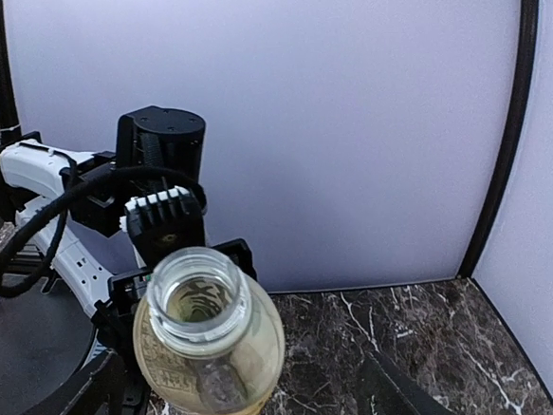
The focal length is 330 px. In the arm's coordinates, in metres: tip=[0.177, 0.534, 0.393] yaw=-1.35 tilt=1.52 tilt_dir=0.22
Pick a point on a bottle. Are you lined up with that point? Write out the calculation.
Bottle: at (207, 348)
Spot straight below the gripper: (241, 371)
Error right in the image ≈ -0.010 m
Error up in the image ≈ 0.000 m
Image right, in the arm's axes = (cos(yaw), sin(yaw)) = (cos(-1.35), sin(-1.35)) = (0.219, -0.976)
Image up, in the arm's axes = (-sin(yaw), cos(yaw)) = (0.976, 0.219)
Move = error right · image right + error up · image up = -0.010 · (0.219, -0.976) + 0.000 · (0.976, 0.219) = (-0.002, 0.010) m
Goal = tip + move = (0.177, 0.534) + (-0.002, 0.010) = (0.175, 0.544) m
Length of the move = √((-0.002)² + 0.010²) = 0.010 m
Lined up (within 0.02 m)? 0.010 < 0.02, so yes
